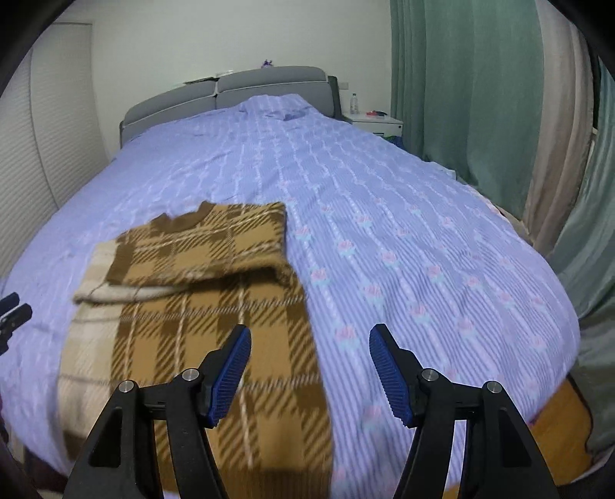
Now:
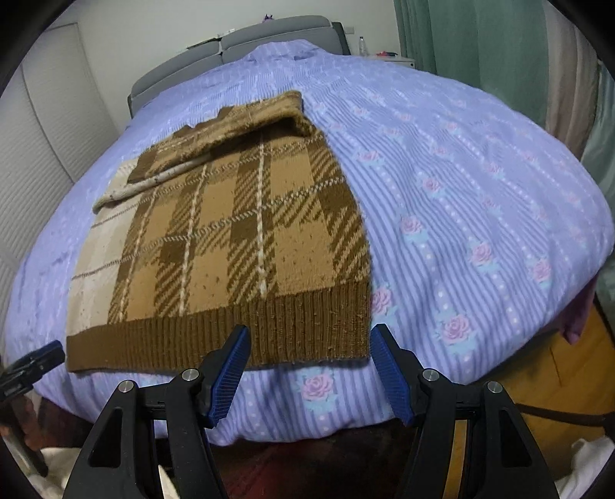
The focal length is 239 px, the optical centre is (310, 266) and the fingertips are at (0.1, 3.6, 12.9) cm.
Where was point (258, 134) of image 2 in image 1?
[238, 272]
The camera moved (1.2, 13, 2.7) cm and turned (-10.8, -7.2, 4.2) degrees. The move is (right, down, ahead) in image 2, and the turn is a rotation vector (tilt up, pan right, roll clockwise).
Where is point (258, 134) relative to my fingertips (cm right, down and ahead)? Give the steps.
Same point in image 1: (238, 272)
Lens distortion: too large to triangulate
Estimated depth ≈ 27.8 cm
Right of the camera ≈ -7.0 cm
Down from the camera ≈ -17.7 cm
From the fingertips = (right, down, depth) - fingertips = (-7.0, -17.7, 27.8) - (0.1, 3.6, 12.9) = (-7.1, -21.3, 14.9) cm
Would the fingertips close on that exact spot? no
